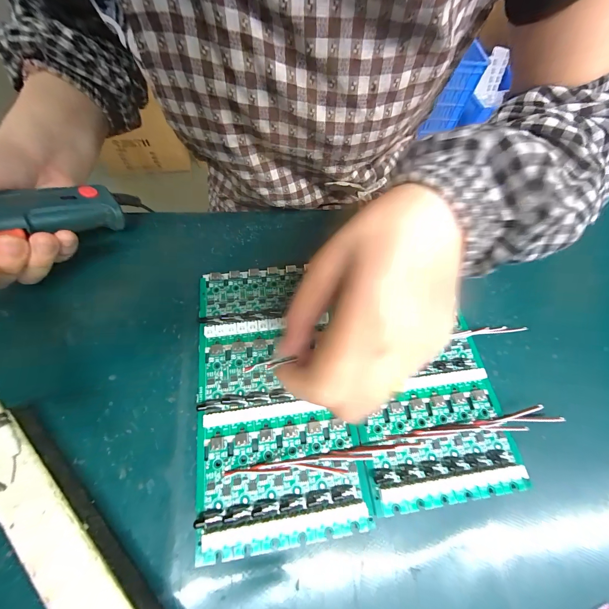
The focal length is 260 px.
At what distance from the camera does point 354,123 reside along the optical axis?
0.614 feet

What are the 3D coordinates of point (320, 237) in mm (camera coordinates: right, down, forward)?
(14, -61, 241)

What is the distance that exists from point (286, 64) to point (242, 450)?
0.815ft

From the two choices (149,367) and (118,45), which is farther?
(118,45)

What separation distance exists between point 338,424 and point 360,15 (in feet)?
0.81

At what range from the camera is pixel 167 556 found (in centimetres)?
15.1

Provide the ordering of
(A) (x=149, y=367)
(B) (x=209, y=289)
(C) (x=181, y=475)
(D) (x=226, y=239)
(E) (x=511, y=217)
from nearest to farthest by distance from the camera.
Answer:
(E) (x=511, y=217)
(C) (x=181, y=475)
(A) (x=149, y=367)
(B) (x=209, y=289)
(D) (x=226, y=239)

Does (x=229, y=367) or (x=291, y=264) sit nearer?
(x=229, y=367)

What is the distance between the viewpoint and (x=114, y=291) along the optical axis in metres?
0.22

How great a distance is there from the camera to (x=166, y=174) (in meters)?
1.24

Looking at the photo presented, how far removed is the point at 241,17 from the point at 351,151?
102 mm

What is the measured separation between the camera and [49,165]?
20.7 cm

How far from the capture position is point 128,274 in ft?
0.75

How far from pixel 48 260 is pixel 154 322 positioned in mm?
82

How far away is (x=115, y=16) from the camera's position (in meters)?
0.16

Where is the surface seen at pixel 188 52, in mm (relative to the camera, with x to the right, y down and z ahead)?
(-70, -152, 161)

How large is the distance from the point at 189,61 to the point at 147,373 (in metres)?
0.21

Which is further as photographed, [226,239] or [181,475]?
[226,239]

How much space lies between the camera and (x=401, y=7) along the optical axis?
13.7 cm

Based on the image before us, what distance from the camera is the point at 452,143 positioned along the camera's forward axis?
0.15 metres

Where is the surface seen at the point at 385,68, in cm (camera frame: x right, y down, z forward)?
(5.0, -14.7, 16.4)

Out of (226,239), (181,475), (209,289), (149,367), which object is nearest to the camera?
(181,475)

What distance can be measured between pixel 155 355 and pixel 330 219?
18.8cm
